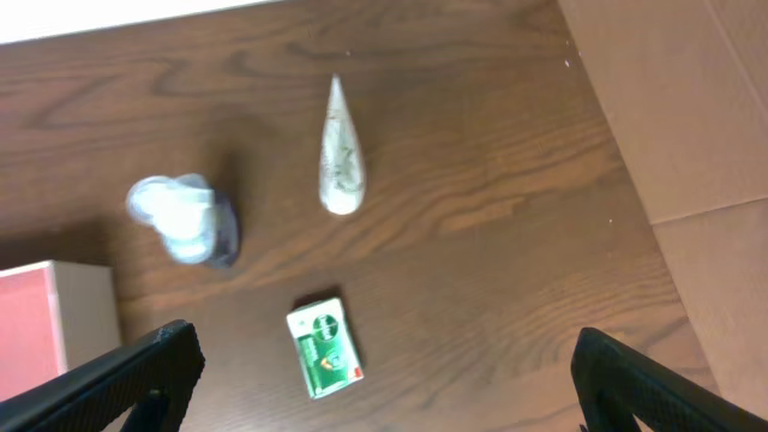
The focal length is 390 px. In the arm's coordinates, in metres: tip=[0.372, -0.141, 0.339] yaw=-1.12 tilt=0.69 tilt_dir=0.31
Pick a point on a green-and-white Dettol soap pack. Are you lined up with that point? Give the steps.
Green-and-white Dettol soap pack: pixel (331, 370)
Where the gripper would land if lowered straight down: (346, 324)
Gap right in the picture ≈ -0.013 m
Gap up in the picture ≈ -0.045 m
Picture right, in the arm's axes = (cos(yaw), sin(yaw)) = (cos(-1.12), sin(-1.12)) = (0.436, -0.900)
Picture up, in the arm's axes = (-sin(yaw), cos(yaw)) = (0.900, 0.436)
Move = gap right × picture right + gap up × picture up = -0.013 × (0.436, -0.900) + (-0.045) × (0.900, 0.436) = (-0.046, -0.008) m
Goal = tip + move = (0.372, -0.141) + (-0.046, -0.008) = (0.326, -0.149) m
Length of the move = √((-0.046)² + (-0.008)²) = 0.047 m
Lined up (within 0.02 m)? 0.047 ≥ 0.02, so no
